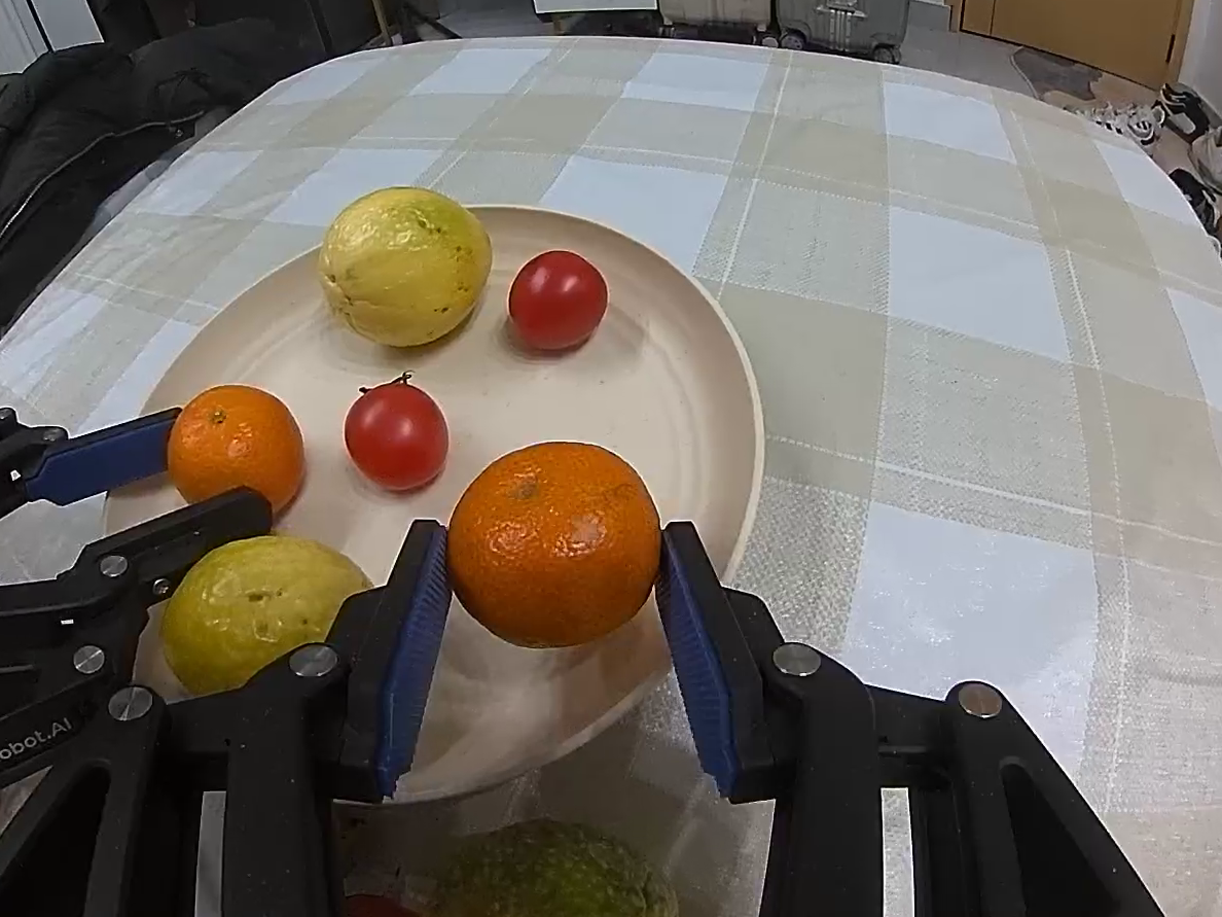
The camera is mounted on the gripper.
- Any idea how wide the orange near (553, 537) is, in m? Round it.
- Approx. 0.04 m.
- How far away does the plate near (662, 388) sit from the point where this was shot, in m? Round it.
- Approx. 0.19 m.
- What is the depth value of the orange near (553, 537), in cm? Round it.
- Approx. 11 cm.
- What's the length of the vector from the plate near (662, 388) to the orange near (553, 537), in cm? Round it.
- Approx. 9 cm.
